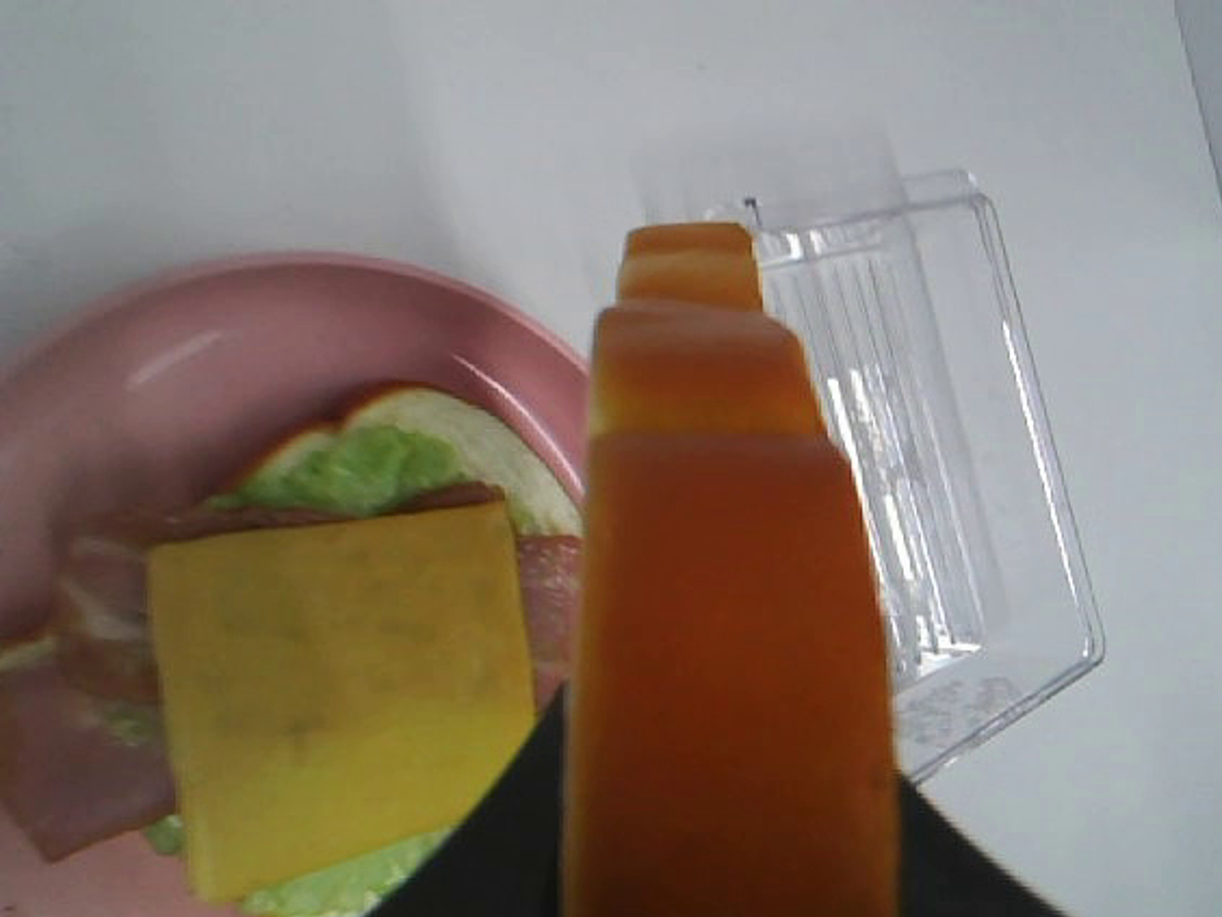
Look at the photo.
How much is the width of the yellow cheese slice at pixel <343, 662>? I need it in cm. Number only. 8.5
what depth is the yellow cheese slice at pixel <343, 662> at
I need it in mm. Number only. 253
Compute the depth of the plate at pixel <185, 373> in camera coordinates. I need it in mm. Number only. 266
